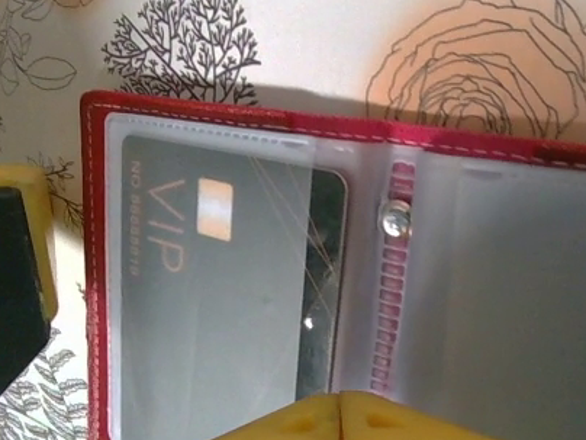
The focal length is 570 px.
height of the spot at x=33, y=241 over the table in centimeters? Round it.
2cm

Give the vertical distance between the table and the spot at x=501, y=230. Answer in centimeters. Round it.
0cm

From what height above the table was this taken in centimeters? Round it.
9cm

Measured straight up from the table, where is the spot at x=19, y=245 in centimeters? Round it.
3cm

